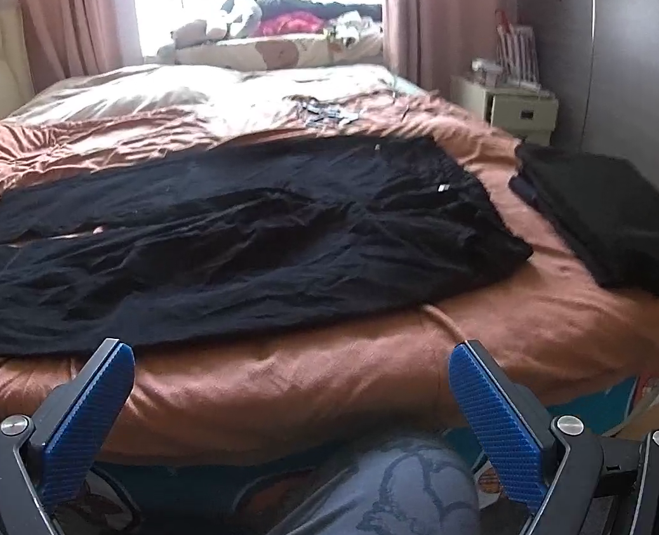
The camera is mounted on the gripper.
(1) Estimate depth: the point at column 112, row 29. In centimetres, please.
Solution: 139 centimetres
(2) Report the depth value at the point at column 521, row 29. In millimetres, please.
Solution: 1555 millimetres
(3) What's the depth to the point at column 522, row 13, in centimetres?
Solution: 157 centimetres
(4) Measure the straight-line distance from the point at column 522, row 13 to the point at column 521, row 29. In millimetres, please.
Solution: 124 millimetres
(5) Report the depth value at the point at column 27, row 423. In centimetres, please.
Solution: 7 centimetres
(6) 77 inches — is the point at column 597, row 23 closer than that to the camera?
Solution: Yes
